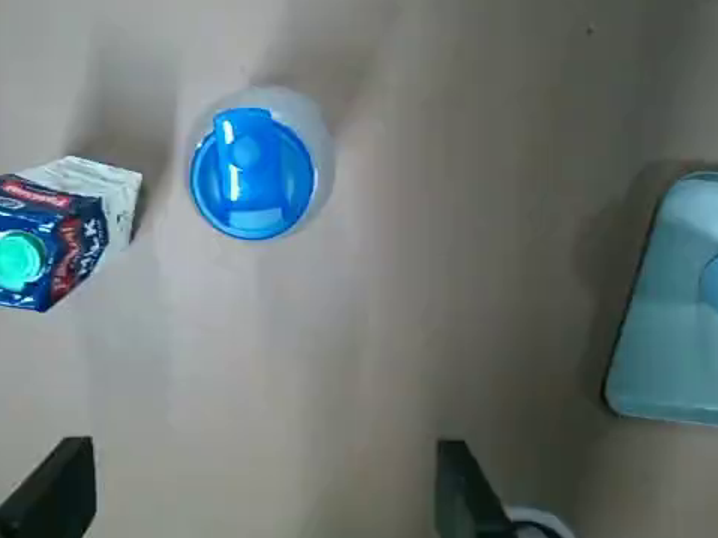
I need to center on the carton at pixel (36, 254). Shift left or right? Left
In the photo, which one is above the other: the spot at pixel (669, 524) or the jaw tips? The jaw tips
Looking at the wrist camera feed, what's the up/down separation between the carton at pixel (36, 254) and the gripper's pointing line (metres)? Up: 0.029 m
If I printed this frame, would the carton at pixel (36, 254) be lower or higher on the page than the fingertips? Higher
